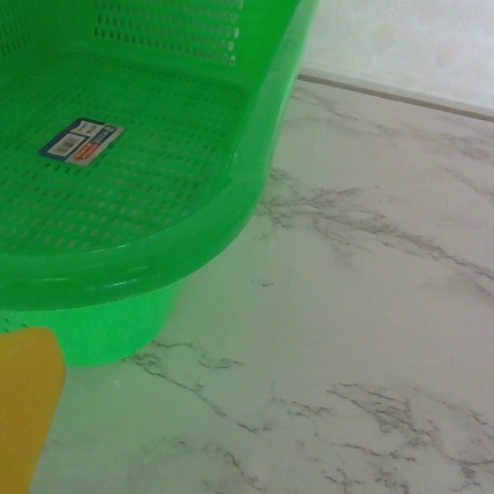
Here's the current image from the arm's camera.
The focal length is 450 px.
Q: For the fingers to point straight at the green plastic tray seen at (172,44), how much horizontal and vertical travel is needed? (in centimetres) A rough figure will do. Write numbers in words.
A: left eleven centimetres, then up zero centimetres
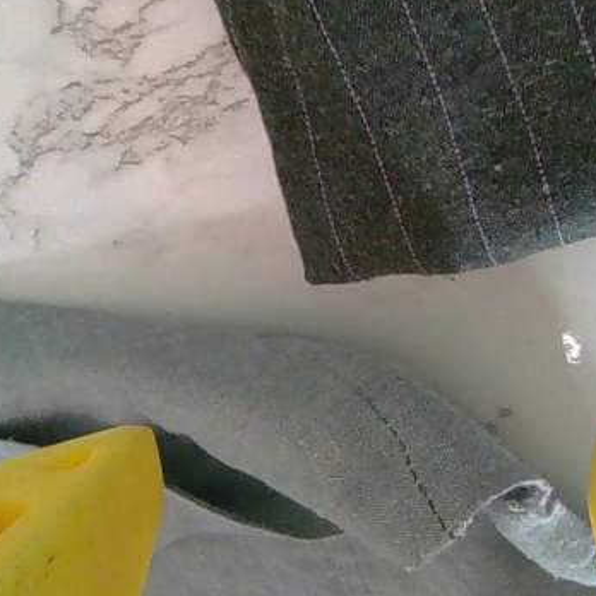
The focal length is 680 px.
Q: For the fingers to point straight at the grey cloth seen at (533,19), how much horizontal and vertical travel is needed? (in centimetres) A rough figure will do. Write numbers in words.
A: right two centimetres, then up six centimetres
